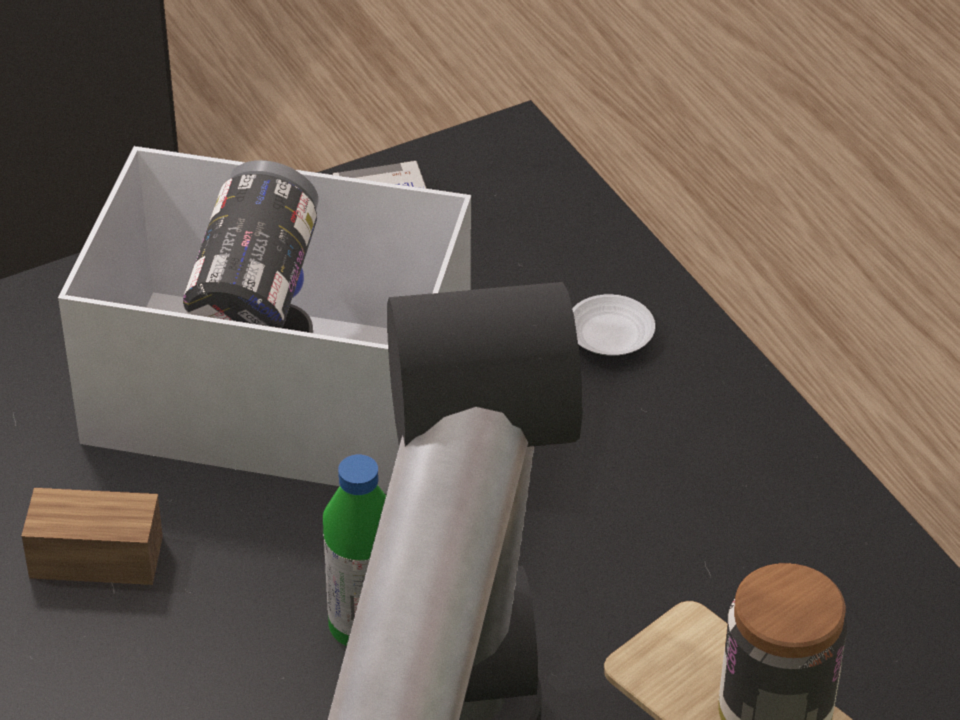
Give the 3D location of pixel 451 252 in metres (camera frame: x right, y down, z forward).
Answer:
(-0.024, -0.089, 2.080)

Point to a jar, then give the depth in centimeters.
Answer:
(783,646), 159.7 centimeters

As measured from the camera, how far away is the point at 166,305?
89.67 inches

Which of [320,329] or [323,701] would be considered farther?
[320,329]

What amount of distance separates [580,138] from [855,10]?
22.05 inches

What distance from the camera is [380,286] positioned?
7.296 ft

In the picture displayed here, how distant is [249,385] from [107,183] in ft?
4.891

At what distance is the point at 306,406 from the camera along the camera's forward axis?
6.765 ft

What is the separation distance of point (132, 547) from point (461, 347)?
24.22 inches

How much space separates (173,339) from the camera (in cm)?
204.1

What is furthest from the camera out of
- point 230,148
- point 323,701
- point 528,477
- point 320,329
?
point 230,148

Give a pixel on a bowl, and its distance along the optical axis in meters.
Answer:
(612, 324), 2.262 meters

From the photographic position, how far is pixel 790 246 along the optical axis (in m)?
3.605

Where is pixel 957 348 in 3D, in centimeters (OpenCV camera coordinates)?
(65.9, -1.6, 345.3)

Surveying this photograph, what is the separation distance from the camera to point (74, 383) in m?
2.103

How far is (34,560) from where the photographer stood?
2.027m

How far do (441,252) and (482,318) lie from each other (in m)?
0.697

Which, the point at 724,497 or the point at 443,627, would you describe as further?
the point at 724,497

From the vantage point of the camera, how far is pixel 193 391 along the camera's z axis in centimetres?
207.9
